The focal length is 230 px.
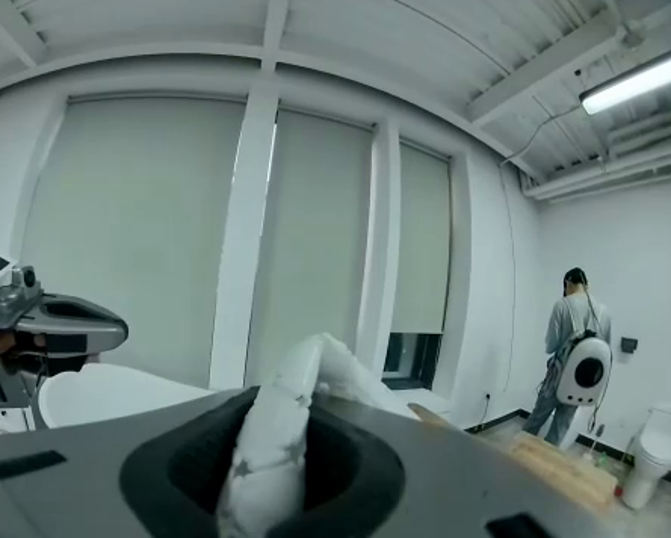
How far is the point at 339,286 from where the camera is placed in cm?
158.5

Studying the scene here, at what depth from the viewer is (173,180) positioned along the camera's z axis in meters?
1.150

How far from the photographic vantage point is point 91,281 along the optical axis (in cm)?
91.6

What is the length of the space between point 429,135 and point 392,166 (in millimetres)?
629

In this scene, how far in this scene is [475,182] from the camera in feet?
6.353

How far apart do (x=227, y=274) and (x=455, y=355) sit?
1873 millimetres

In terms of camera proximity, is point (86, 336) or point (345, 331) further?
point (345, 331)

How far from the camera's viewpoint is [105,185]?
956mm

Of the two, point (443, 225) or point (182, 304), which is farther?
point (443, 225)

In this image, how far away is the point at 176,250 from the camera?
115.6cm

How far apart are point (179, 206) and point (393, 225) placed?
54.82 inches

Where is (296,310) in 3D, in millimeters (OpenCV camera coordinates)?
(-246, 274, 1464)

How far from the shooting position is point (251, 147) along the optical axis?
1.249 m

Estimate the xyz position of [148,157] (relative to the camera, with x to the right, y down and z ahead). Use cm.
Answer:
(-116.5, -75.7, 108.0)

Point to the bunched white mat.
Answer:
(283,431)

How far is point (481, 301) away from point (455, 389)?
2.481 ft

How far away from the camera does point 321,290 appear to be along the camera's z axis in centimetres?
153.3
